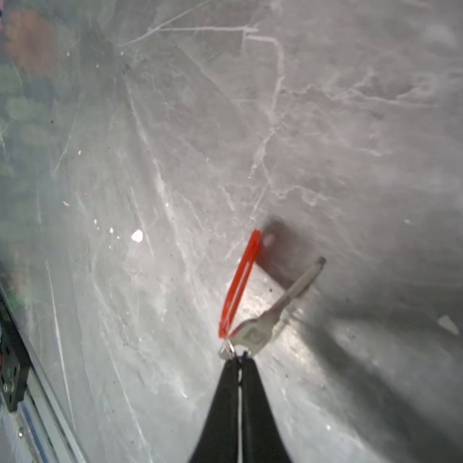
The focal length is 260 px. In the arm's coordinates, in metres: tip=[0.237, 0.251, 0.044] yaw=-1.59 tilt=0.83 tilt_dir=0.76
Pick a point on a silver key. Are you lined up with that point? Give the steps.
Silver key: pixel (276, 311)
Where the gripper would land if it went straight down: (279, 344)
Offset right in the picture: about 0.000 m
Offset up in the picture: about 0.014 m
Picture right, in the arm's axes = (cos(yaw), sin(yaw)) = (cos(-1.59), sin(-1.59)) = (-0.019, -1.000)
Picture up, in the arm's axes = (-sin(yaw), cos(yaw)) = (1.000, -0.019)
Move = offset right * picture right + offset up * picture up = 0.000 * (-0.019, -1.000) + 0.014 * (1.000, -0.019) = (0.014, 0.000) m
Goal = tip + move = (0.237, 0.251) + (0.014, 0.000) = (0.251, 0.251) m
Distance to move = sqrt(0.014^2 + 0.000^2) = 0.014 m
Lined up (within 0.02 m)? 0.014 < 0.02, so yes
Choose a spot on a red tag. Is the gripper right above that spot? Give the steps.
Red tag: pixel (242, 281)
Where the gripper would land if it went straight down: (279, 344)
Offset right in the picture: about -0.017 m
Offset up in the picture: about 0.026 m
Picture right, in the arm's axes = (cos(yaw), sin(yaw)) = (cos(-1.59), sin(-1.59)) = (-0.019, -1.000)
Picture up, in the arm's axes = (-sin(yaw), cos(yaw)) = (1.000, -0.019)
Move = offset right * picture right + offset up * picture up = -0.017 * (-0.019, -1.000) + 0.026 * (1.000, -0.019) = (0.026, 0.017) m
Goal = tip + move = (0.237, 0.251) + (0.026, 0.017) = (0.263, 0.268) m
Distance to move = sqrt(0.026^2 + 0.017^2) = 0.031 m
Lined up (within 0.02 m)? 0.031 >= 0.02, so no
